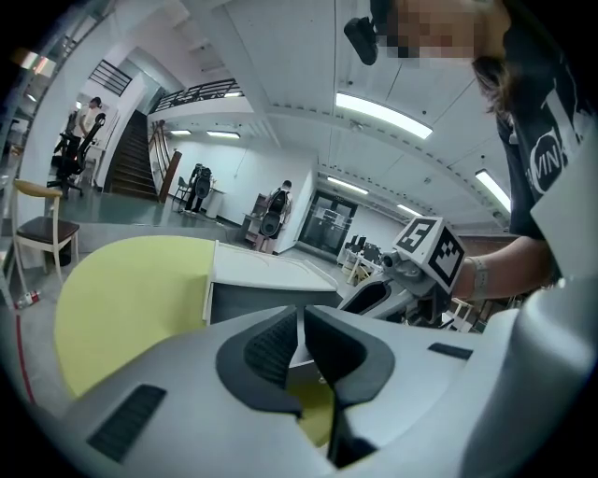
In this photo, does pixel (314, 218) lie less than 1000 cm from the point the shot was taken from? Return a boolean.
true
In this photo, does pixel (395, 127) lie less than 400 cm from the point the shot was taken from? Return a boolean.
true
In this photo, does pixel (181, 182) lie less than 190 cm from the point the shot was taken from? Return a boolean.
false
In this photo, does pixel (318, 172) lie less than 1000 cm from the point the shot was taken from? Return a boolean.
true
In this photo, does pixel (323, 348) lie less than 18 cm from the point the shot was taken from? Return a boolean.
true
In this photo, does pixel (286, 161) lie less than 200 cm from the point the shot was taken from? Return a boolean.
false
